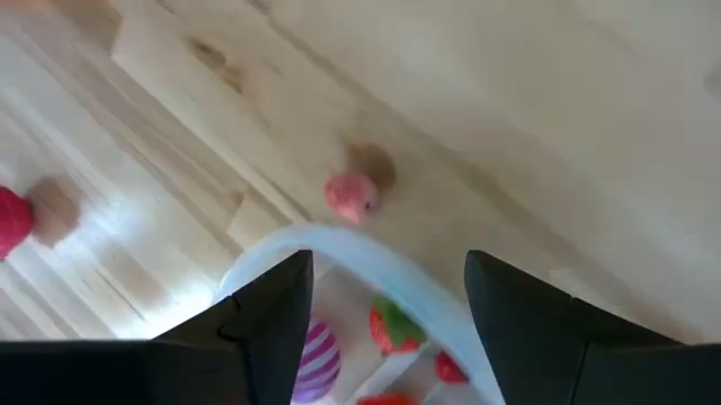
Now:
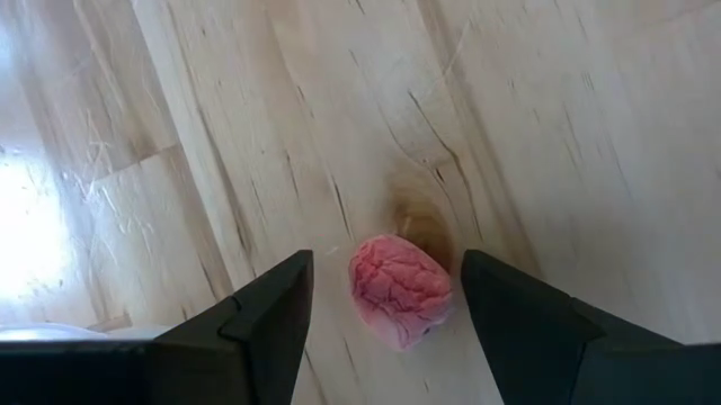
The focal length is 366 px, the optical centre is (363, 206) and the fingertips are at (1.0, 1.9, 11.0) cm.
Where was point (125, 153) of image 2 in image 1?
[232, 203]
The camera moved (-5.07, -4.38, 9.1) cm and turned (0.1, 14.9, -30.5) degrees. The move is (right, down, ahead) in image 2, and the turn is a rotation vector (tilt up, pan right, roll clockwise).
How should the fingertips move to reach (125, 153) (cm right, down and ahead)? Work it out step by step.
Match in image 1: (232, 203)
Lens distortion: small
Without the rotation = (232, 203) rotated by (-0.1, -14.9, 30.5) degrees = (139, 101)
Shift in y = 101 - 153 = -52 px
Pixels from centre = 101 - 206 = -105 px
Depth = (focal length * move down - pixels from centre * move ahead) / shift = (366 * (-4.38) - (-105) * 9.1) / (-52) = (-1603.08 - (-955.5)) / (-52) = -647.58 / (-52) = 12.5 cm
Right of the camera = (x - centre x) * depth / focal length = (125 - 363) * 12.5 / 366 = -8.1 cm
Down from the camera = (y - centre y) * depth / focal length = (153 - 206) * 12.5 / 366 = -1.8 cm
Offset = (right, down, depth) - fingertips = (-8.1, -1.8, 12.5) - (1.0, 1.9, 11.0) = (-9.1, -3.7, 1.5) cm
Between the fingers? no
